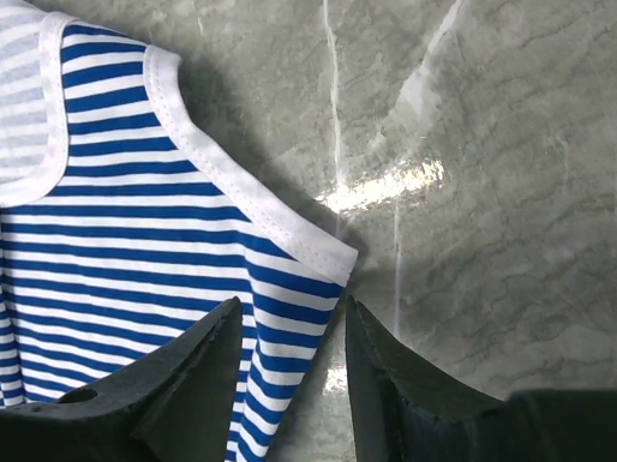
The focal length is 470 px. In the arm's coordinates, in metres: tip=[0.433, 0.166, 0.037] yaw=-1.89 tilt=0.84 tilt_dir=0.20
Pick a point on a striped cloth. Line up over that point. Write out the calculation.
Striped cloth: at (49, 289)
Spot straight below the gripper: (309, 304)
Offset right in the picture ≈ -0.152 m
Offset up in the picture ≈ -0.014 m, after correcting for the viewing angle (in raw pixels, the point is above the landing spot)
Picture right, in the arm's axes = (cos(yaw), sin(yaw)) = (cos(-1.89), sin(-1.89)) = (-0.314, -0.949)
Picture up, in the arm's axes = (-sin(yaw), cos(yaw)) = (0.949, -0.314)
Move = offset right × picture right + offset up × picture up = -0.152 × (-0.314, -0.949) + (-0.014) × (0.949, -0.314) = (0.034, 0.149) m
New position = tip + move = (0.433, 0.166) + (0.034, 0.149) = (0.467, 0.315) m
Length of the move = √(0.034² + 0.149²) = 0.153 m
Lined up already (within 0.02 m)? 0.153 ≥ 0.02, so no
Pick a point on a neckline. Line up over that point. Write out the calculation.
Neckline: at (28, 190)
Spot straight below the gripper: (309, 304)
Offset right in the picture ≈ -0.161 m
Offset up in the picture ≈ 0.035 m
Picture right, in the arm's axes = (cos(yaw), sin(yaw)) = (cos(-1.89), sin(-1.89)) = (-0.314, -0.949)
Picture up, in the arm's axes = (-sin(yaw), cos(yaw)) = (0.949, -0.314)
Move = offset right × picture right + offset up × picture up = -0.161 × (-0.314, -0.949) + 0.035 × (0.949, -0.314) = (0.084, 0.142) m
New position = tip + move = (0.433, 0.166) + (0.084, 0.142) = (0.517, 0.308) m
Length of the move = √(0.084² + 0.142²) = 0.165 m
Lined up already (within 0.02 m)? 0.165 ≥ 0.02, so no
